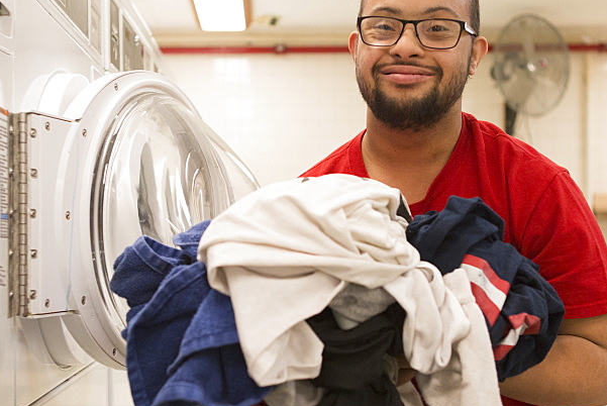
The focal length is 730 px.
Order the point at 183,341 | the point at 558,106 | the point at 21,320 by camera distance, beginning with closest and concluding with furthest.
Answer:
1. the point at 183,341
2. the point at 21,320
3. the point at 558,106

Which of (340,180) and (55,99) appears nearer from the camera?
(340,180)

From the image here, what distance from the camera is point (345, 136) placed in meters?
6.09

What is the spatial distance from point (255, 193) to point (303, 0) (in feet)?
15.1

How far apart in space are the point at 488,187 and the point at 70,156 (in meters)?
0.68

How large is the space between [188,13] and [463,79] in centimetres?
451

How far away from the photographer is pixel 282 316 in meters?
0.70

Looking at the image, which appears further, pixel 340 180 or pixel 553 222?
pixel 553 222

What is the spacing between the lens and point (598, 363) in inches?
41.2

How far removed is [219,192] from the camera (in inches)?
67.9

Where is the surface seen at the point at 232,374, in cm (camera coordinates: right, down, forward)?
(-7, 17, 71)

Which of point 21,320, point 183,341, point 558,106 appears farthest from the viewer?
point 558,106

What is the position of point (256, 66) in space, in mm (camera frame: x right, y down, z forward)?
(-391, -1126, 6085)

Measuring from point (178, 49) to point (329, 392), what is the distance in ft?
18.3

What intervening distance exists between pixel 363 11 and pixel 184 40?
16.3 feet

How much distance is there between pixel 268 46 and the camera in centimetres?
606

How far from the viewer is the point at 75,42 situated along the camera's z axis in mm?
1489

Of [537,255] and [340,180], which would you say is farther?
[537,255]

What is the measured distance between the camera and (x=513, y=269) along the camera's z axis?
0.84m

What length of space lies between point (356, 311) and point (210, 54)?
18.2ft

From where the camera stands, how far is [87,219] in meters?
1.19

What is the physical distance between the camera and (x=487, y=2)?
5202 millimetres

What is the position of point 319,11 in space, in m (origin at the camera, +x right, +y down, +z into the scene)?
(0.12, -1.40, 5.44)
